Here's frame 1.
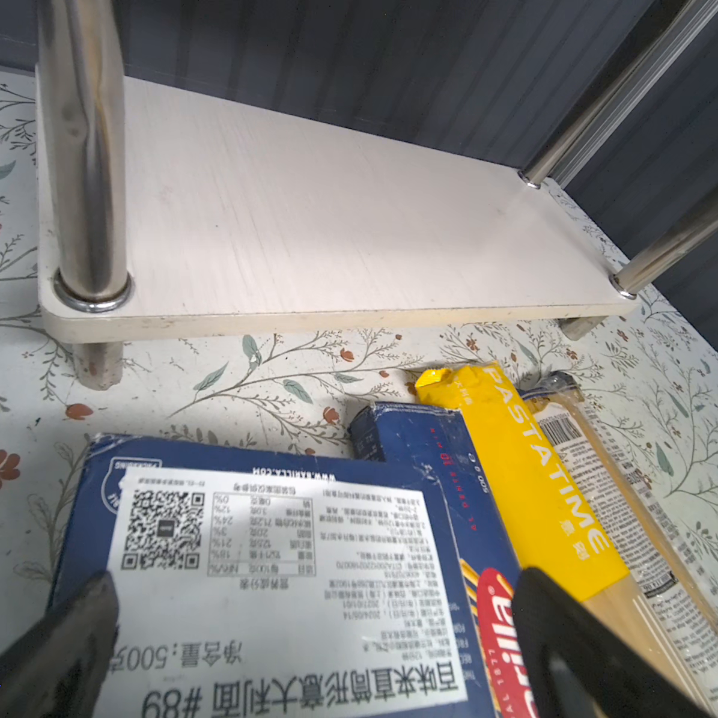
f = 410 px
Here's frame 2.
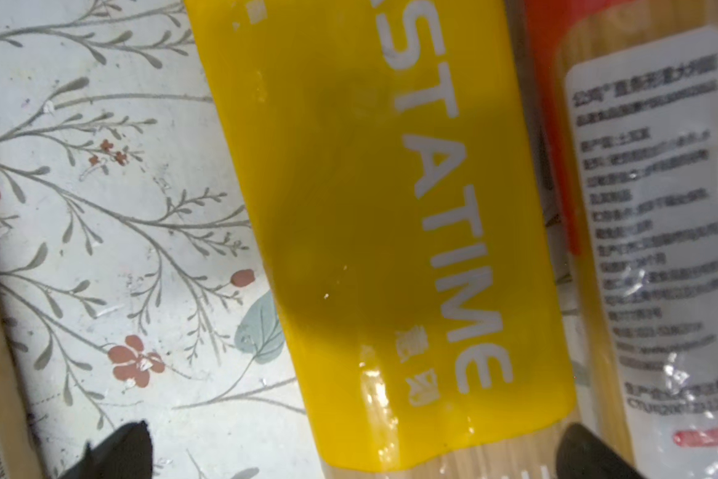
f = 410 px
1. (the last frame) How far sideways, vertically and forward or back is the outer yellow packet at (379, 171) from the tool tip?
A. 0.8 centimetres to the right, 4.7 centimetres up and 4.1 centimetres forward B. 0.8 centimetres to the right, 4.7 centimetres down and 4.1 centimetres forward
A
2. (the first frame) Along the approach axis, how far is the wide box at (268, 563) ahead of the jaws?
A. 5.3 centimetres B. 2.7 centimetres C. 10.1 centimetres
B
